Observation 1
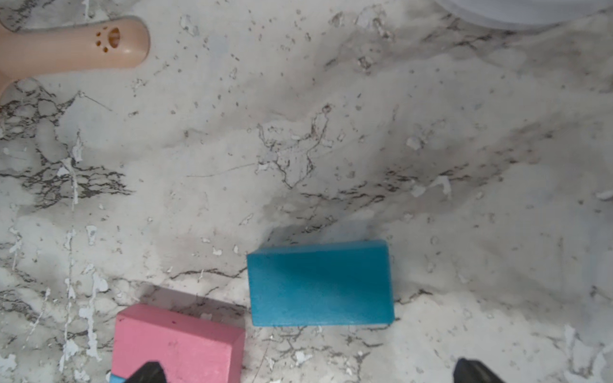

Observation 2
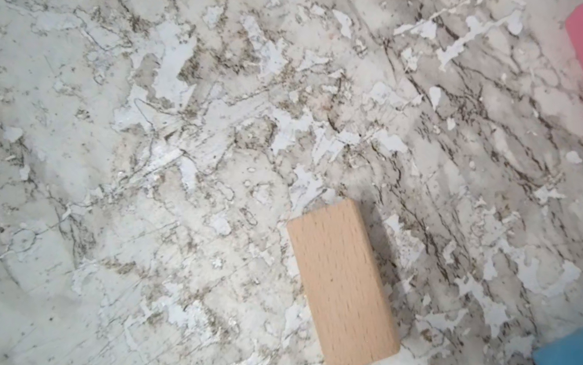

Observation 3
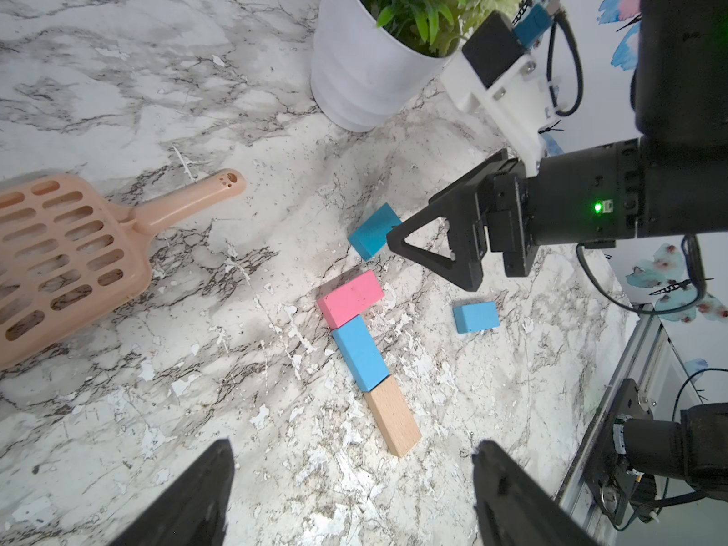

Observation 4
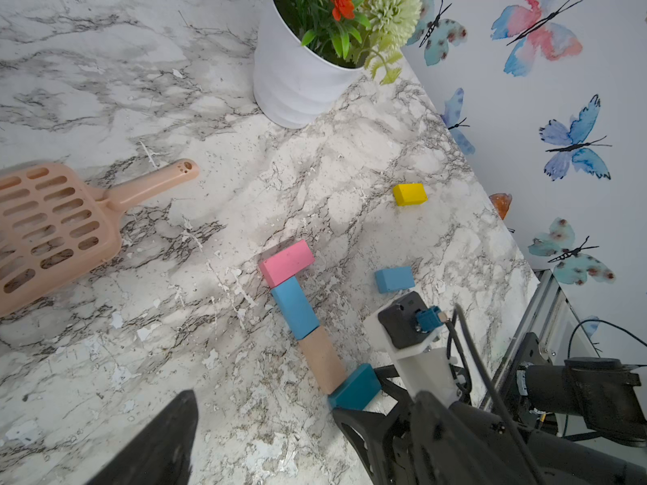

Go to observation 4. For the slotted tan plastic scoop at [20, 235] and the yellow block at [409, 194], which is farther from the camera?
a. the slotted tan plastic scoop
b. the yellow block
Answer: b
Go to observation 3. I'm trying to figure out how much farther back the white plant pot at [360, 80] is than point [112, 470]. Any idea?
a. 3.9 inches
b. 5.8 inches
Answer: a
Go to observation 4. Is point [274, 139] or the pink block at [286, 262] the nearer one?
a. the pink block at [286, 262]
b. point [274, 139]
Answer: a
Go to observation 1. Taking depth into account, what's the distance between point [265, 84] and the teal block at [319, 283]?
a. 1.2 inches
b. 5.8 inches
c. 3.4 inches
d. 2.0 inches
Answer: c
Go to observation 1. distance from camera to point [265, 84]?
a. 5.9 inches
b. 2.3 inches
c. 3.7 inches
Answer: a
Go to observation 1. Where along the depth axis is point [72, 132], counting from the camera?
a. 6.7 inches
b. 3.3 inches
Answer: a
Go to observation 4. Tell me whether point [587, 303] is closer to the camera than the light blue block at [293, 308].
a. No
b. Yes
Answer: a
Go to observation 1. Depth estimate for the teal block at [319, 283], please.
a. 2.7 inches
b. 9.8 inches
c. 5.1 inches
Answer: c
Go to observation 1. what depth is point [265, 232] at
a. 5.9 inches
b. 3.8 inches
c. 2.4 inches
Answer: a
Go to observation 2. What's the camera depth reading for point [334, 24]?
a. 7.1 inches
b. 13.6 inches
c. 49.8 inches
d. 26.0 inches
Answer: a
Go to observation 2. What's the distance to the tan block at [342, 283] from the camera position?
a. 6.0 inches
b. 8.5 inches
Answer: a
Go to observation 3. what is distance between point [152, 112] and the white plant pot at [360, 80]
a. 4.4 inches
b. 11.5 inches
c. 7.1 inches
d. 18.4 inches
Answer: c
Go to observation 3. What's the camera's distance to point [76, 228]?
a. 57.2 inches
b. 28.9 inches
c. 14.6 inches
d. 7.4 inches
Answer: d
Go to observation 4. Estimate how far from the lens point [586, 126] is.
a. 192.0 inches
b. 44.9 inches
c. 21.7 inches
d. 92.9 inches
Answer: c
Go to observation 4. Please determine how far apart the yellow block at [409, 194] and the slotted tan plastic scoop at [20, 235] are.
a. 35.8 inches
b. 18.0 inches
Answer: b
